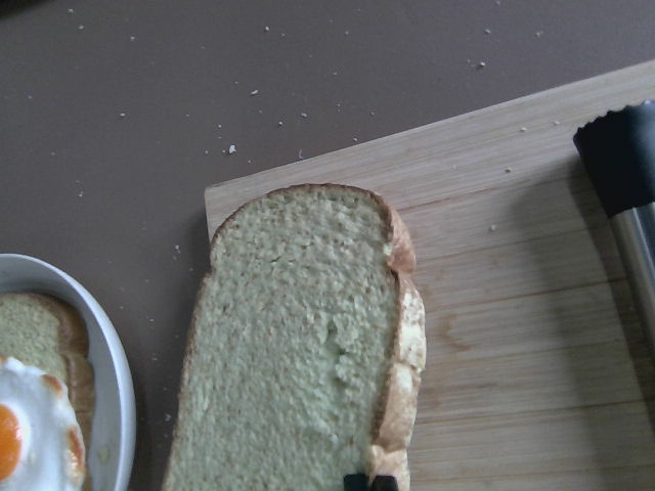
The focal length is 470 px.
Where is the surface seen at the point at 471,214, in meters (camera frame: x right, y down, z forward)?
(0.063, -0.013, 0.210)

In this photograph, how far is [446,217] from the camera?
213 millimetres

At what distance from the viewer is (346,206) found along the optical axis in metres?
0.185

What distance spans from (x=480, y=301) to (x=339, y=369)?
75 mm

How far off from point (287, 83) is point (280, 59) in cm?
1.6

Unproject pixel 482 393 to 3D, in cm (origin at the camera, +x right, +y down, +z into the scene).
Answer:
(6.3, 6.2, 19.5)

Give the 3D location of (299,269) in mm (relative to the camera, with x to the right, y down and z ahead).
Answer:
(-12, 10, 185)

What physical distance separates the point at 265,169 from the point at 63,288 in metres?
0.137

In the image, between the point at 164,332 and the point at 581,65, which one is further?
the point at 164,332

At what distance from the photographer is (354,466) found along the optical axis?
5.94 inches

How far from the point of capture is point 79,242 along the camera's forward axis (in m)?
0.302

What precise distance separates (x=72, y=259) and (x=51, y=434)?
106 millimetres

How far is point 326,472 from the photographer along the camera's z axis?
0.508ft

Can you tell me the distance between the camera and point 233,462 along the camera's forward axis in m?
0.173

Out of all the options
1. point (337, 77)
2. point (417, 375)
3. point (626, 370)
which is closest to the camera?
point (417, 375)

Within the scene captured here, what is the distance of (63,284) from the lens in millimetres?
270

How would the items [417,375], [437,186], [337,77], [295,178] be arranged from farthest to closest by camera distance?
[337,77]
[295,178]
[437,186]
[417,375]

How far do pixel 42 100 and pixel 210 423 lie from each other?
282mm

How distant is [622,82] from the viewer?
201mm

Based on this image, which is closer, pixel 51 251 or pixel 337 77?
pixel 337 77

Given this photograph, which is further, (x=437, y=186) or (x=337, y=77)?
(x=337, y=77)

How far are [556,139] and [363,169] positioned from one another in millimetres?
86

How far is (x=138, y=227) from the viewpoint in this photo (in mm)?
288
